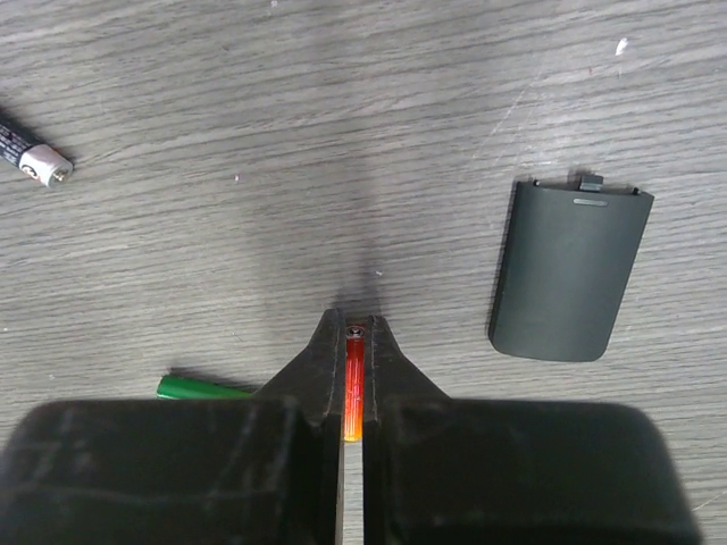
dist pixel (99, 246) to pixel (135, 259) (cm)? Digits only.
1.2
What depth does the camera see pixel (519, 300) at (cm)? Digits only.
14.0
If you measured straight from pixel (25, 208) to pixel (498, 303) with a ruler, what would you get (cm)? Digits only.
15.6
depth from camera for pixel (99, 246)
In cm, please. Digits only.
14.7
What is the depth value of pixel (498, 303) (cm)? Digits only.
14.3
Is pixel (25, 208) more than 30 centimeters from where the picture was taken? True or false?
false
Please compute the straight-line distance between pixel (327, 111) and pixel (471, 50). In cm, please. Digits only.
4.2
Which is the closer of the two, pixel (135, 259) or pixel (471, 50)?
pixel (471, 50)
